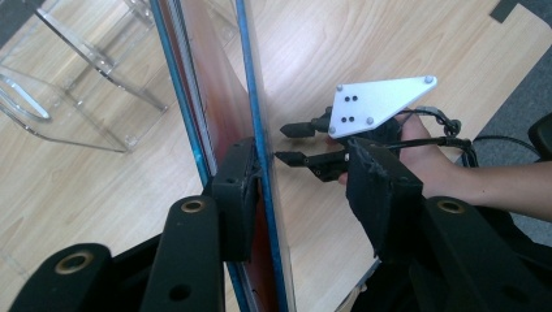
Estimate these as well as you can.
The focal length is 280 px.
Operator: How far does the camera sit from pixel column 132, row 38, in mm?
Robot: 404 mm.
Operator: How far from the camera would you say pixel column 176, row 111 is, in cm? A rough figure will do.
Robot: Somewhere near 39 cm.
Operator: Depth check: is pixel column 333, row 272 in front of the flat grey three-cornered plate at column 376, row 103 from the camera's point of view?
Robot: No.
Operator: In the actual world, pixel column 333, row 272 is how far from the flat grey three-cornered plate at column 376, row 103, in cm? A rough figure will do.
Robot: Best guess: 24 cm.
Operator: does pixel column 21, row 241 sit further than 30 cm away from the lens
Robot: Yes.
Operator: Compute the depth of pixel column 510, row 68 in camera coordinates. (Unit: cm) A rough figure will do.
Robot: Roughly 39 cm from the viewpoint.
